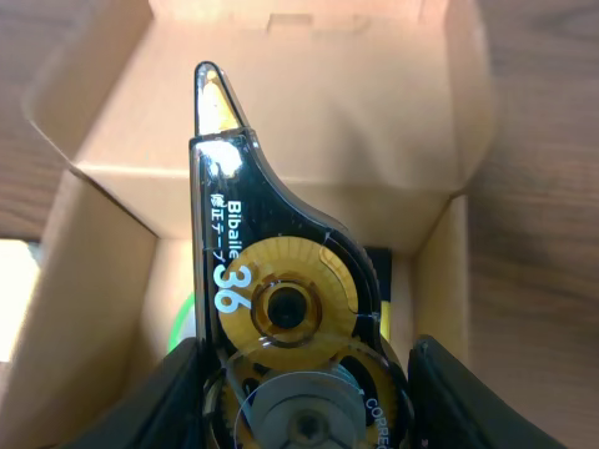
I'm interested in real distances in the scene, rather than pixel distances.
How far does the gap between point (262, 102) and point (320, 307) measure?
0.156 metres

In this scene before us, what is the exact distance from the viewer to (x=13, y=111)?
1.153 ft

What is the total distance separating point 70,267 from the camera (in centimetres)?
20.1

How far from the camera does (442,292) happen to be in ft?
0.621

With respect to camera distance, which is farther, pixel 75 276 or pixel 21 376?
pixel 75 276

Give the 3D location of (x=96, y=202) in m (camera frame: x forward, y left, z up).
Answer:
(0.216, 0.108, 0.012)

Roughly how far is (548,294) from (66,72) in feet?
0.990

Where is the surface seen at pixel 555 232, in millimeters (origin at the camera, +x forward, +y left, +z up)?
(268, -172, -5)

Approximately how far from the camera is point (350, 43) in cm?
23.3

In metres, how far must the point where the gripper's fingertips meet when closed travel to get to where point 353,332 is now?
0.022

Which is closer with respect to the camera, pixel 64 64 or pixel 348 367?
pixel 348 367

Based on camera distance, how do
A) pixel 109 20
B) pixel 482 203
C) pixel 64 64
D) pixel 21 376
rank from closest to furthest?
1. pixel 21 376
2. pixel 64 64
3. pixel 109 20
4. pixel 482 203

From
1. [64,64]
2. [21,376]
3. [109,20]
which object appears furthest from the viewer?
[109,20]

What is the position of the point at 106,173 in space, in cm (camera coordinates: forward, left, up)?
(20.1, 9.5, 2.5)

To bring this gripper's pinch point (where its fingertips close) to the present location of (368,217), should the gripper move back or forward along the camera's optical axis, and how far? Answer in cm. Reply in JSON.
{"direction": "forward", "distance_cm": 11.8}

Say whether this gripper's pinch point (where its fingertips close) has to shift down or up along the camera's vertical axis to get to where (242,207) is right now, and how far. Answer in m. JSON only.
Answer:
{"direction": "up", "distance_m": 0.038}

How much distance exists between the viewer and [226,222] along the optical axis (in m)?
0.083

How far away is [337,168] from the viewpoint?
187 mm

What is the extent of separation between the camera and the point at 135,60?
23.5 cm

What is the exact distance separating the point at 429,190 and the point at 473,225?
115 millimetres

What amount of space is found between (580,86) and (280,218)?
332 millimetres

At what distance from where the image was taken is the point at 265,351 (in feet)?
0.260

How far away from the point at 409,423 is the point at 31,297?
0.171 metres

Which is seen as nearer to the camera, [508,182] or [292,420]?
[292,420]

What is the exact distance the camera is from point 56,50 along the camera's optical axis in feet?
1.229

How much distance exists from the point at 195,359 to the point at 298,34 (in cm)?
21.4

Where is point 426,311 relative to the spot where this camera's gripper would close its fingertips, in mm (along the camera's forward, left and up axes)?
(124, -68, -13)
